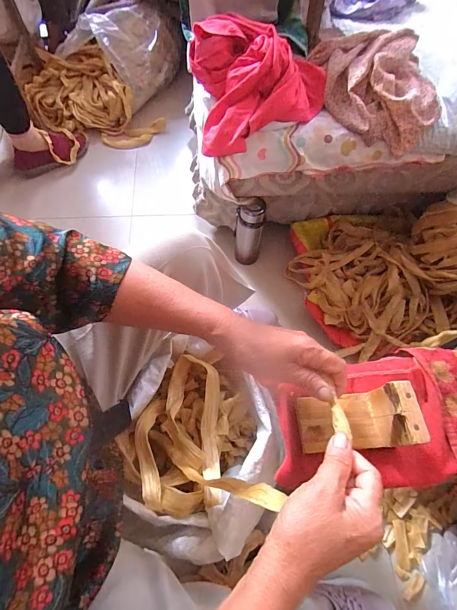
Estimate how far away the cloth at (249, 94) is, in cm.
59.6
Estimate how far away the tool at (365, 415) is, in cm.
34.0
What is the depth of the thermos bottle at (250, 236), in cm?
85.6
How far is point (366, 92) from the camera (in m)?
0.57
